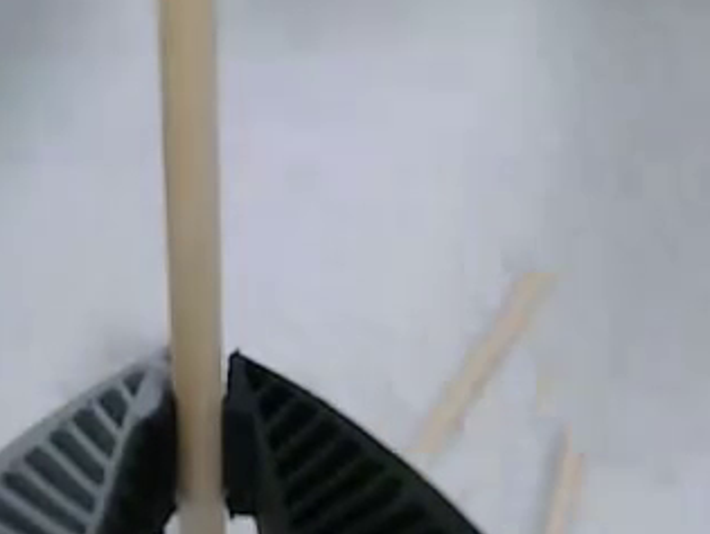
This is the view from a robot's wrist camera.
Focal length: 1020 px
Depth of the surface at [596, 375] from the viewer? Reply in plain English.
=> The surface at [596, 375] sits about 0.266 metres away.
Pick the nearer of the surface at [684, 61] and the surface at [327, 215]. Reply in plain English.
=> The surface at [684, 61] is closer to the camera.
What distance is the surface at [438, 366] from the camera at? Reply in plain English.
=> That's 0.285 metres.
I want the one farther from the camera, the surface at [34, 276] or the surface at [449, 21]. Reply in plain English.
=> That would be the surface at [34, 276].
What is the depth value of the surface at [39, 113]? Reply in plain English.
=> About 0.374 metres.
